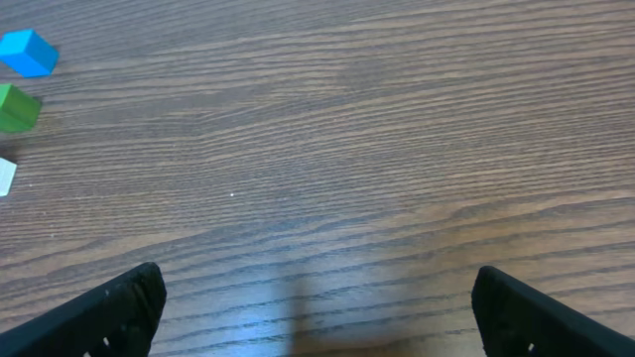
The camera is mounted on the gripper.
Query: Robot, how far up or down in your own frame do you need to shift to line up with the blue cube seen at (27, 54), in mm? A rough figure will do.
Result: 40 millimeters up
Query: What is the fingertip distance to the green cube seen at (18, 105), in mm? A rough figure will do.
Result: about 294 millimeters
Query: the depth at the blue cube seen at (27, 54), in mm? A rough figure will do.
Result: about 273 millimeters
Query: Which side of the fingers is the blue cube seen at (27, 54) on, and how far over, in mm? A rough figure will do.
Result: 248 millimeters to the left
